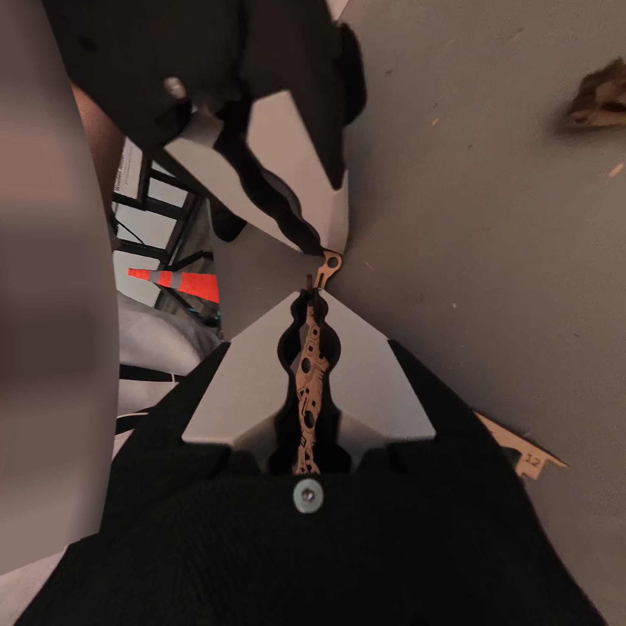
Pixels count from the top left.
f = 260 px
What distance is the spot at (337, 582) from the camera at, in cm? 4.0 centimeters
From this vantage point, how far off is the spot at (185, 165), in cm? 11.5 centimeters
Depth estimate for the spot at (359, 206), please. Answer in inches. 6.6 inches
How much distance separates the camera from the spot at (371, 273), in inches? 6.1 inches
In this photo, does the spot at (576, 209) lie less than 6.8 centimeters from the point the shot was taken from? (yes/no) no
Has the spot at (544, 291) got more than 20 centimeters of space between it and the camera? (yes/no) no
